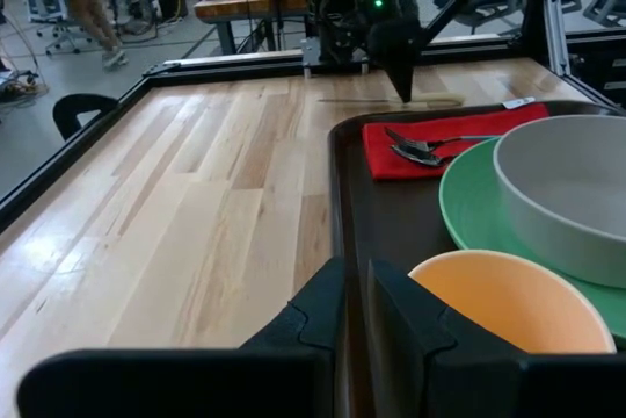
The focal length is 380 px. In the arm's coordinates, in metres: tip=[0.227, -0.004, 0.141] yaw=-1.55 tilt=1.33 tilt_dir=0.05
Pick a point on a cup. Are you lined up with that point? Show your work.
Cup: pixel (511, 308)
Spot straight below the gripper: below the image
Offset right in the image ~ 0.077 m
Offset up in the image ~ 0.051 m
Image right, in the arm's axes = (cos(yaw), sin(yaw)) = (cos(-1.55), sin(-1.55)) = (0.021, -1.000)
Image up, in the arm's axes = (-sin(yaw), cos(yaw)) = (1.000, 0.021)
Move = offset right * image right + offset up * image up = 0.077 * (0.021, -1.000) + 0.051 * (1.000, 0.021) = (0.053, -0.076) m
Goal = tip + move = (0.227, -0.004) + (0.053, -0.076) = (0.280, -0.080) m
Length of the move = sqrt(0.053**2 + (-0.076)**2) = 0.093 m
Lined up (within 0.02 m)? 0.093 >= 0.02, so no
